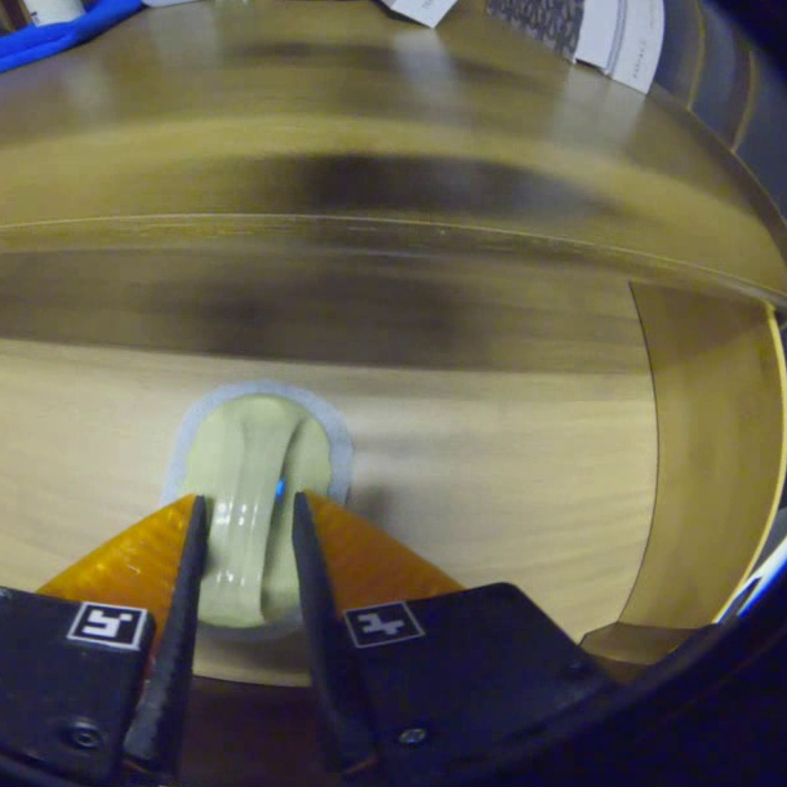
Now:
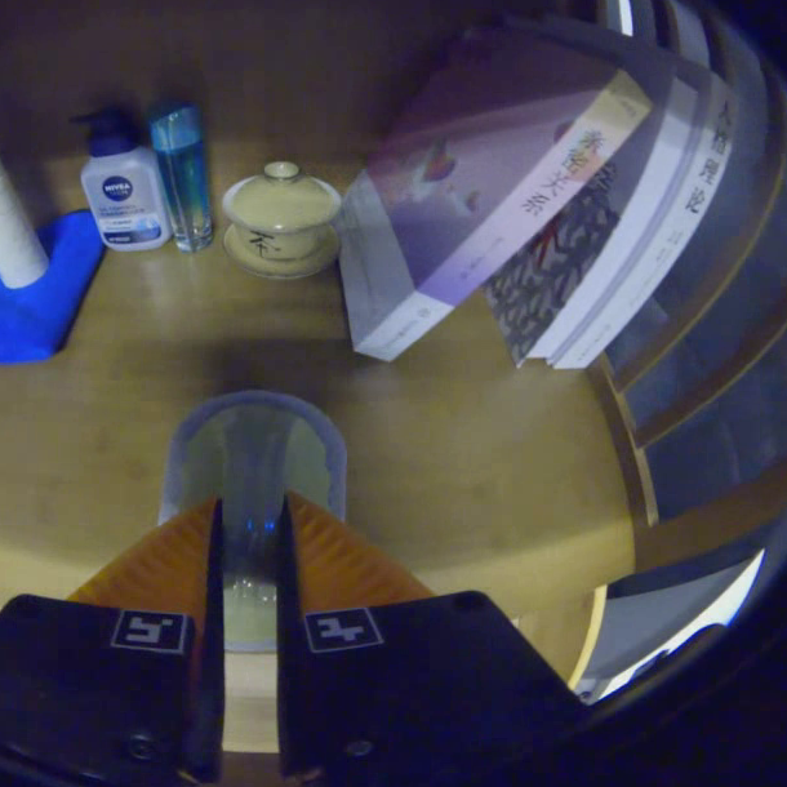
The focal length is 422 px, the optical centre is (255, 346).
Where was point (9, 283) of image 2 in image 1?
[43, 22]
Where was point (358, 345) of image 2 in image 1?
[392, 6]
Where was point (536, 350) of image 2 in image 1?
[582, 50]
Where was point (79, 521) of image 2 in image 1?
[46, 128]
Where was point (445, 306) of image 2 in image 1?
out of view
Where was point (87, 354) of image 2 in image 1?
[109, 45]
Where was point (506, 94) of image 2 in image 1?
out of view
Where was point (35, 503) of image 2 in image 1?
[4, 132]
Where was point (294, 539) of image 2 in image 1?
on the gripper
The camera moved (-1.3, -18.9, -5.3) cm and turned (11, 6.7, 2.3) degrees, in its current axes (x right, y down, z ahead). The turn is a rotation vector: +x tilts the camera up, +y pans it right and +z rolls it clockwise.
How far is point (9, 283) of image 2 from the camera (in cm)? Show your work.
In image 1: (43, 22)
Lens distortion: too large to triangulate
Depth: about 29.2 cm
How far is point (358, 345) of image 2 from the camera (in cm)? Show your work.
In image 1: (392, 6)
Lens distortion: too large to triangulate
Depth: about 25.3 cm
